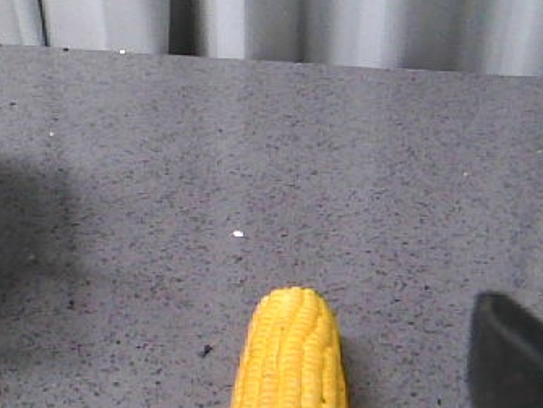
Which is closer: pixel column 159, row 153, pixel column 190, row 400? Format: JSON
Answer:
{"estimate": "pixel column 190, row 400"}
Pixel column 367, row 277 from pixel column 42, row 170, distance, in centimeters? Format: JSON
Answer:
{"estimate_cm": 23}
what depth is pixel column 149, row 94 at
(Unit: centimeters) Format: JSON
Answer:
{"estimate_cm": 63}
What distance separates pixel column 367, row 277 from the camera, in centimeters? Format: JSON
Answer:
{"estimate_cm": 45}
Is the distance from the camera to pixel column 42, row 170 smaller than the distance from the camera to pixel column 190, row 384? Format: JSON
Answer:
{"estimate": false}
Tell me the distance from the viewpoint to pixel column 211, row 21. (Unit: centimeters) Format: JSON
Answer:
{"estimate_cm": 69}
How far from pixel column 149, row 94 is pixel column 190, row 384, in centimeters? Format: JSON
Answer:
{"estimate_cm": 31}
